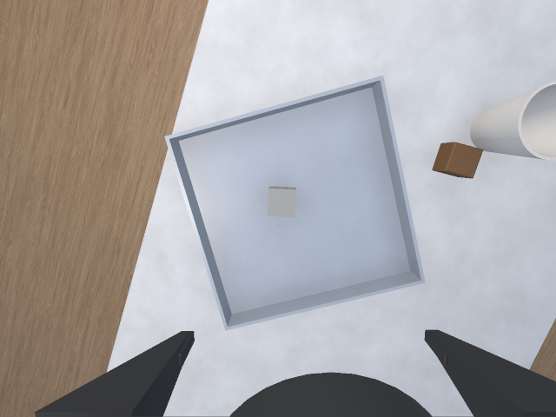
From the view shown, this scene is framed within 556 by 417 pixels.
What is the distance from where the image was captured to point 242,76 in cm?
38.8

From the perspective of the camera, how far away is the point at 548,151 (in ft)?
1.062

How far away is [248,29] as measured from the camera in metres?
0.379

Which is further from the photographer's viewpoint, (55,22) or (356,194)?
(55,22)

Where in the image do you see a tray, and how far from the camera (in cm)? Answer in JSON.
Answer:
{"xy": [334, 208], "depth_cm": 40.8}

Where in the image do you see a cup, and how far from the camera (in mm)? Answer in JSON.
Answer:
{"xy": [506, 125], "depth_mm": 316}

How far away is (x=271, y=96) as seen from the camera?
0.391 meters

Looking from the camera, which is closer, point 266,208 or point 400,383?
point 266,208

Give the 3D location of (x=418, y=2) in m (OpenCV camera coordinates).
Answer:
(0.168, -0.248, 0.371)

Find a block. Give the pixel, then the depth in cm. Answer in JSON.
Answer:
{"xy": [281, 201], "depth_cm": 37.4}

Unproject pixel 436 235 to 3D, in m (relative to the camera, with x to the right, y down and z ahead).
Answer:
(0.213, 0.037, 0.415)

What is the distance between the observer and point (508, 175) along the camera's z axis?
1.316 ft

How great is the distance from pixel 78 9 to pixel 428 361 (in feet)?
5.269

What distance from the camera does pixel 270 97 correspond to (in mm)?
391

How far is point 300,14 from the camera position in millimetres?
376

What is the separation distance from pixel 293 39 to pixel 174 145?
19.6 centimetres

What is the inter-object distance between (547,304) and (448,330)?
0.138 meters

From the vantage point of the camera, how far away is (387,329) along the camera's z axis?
0.437 metres

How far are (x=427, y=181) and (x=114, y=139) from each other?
126.9cm

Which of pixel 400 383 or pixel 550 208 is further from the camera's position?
pixel 400 383
